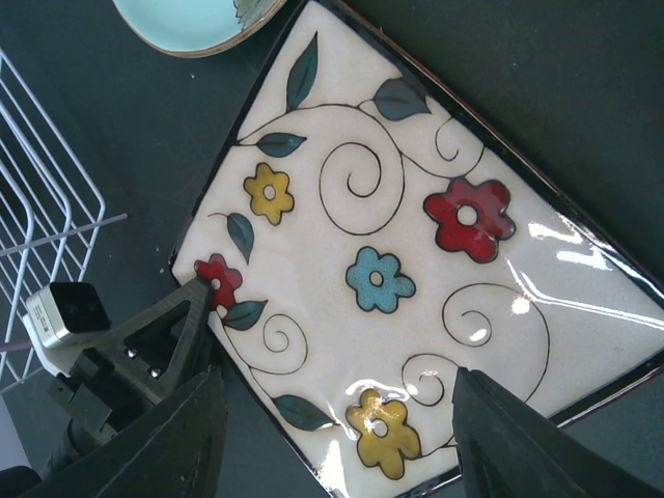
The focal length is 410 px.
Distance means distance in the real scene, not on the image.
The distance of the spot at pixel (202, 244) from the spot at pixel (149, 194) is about 3.3 inches.
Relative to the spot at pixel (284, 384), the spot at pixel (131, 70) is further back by 1.6 inches.
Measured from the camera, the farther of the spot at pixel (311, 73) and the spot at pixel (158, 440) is the spot at pixel (311, 73).
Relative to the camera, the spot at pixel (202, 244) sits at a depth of 10.7 inches.
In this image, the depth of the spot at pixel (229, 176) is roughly 9.5 inches.
